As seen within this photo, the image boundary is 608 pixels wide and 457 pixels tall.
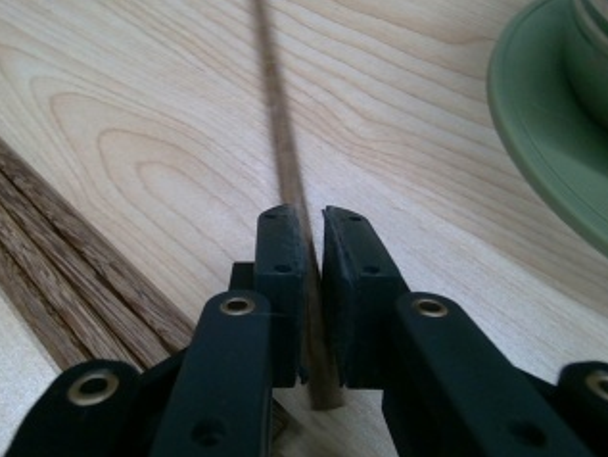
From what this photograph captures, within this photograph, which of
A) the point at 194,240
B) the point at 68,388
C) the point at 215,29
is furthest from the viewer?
the point at 215,29

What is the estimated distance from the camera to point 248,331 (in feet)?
0.21

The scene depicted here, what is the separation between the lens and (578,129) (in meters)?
0.14

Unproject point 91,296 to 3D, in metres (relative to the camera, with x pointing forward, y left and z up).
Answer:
(0.107, 0.057, -0.018)

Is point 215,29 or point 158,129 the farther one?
point 215,29

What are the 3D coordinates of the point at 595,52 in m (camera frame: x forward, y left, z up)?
(0.122, -0.081, 0.049)

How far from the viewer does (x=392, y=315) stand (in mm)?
74

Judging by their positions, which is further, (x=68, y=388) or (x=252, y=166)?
(x=252, y=166)

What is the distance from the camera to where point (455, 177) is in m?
0.13

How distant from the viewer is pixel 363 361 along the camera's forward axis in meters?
0.08

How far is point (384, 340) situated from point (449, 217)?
0.195 ft

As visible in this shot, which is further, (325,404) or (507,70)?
(507,70)

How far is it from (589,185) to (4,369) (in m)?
0.17

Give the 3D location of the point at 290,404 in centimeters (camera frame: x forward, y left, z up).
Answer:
(9.0, 0.3, -3.8)

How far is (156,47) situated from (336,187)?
0.10 meters

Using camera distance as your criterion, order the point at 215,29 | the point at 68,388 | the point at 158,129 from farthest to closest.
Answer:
the point at 215,29, the point at 158,129, the point at 68,388

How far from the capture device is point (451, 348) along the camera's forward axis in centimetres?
6.2

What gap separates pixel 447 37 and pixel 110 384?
0.17 meters

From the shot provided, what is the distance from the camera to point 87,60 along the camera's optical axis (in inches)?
6.26

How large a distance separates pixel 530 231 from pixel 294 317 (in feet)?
0.27

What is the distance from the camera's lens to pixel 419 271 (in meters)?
0.12

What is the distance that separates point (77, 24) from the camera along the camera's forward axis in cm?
17.1

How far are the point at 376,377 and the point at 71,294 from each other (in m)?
0.08
